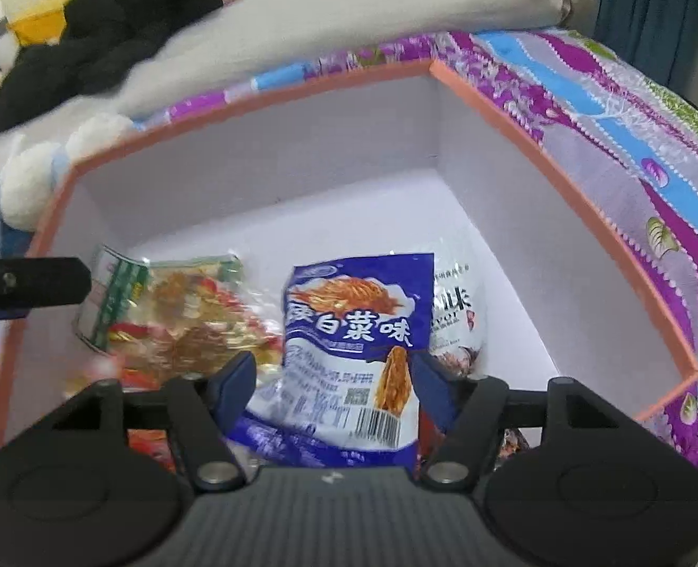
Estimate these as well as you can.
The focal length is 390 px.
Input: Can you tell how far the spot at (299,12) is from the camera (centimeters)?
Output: The depth is 54.8 cm.
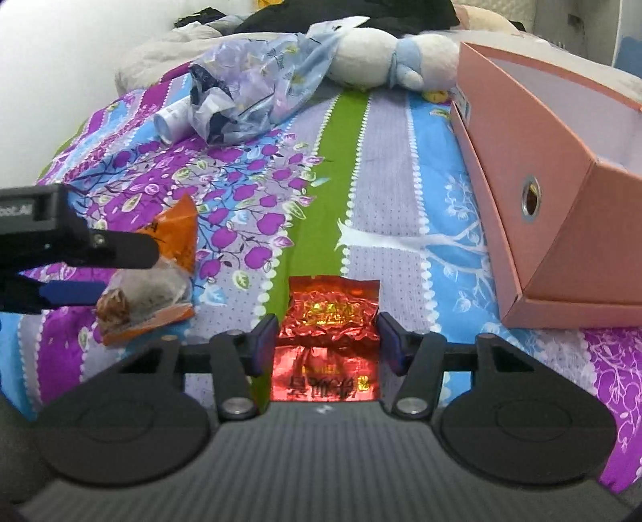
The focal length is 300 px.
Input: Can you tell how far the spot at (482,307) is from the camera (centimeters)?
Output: The depth is 17.1 cm.
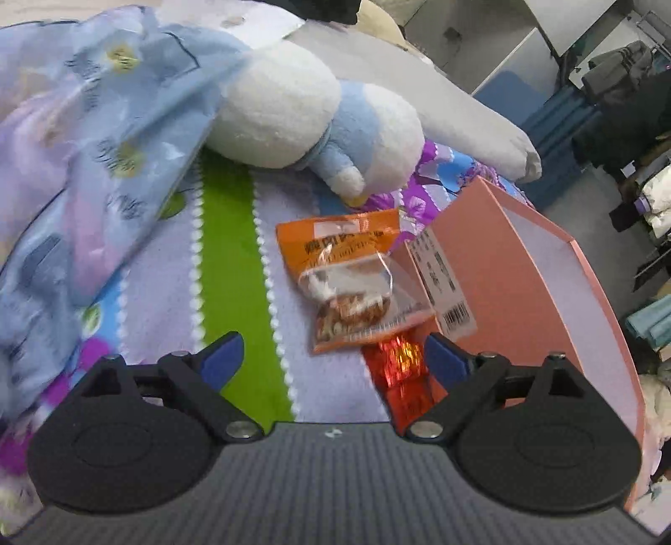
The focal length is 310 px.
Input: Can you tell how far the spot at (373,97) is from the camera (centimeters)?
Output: The depth is 23.3 cm.
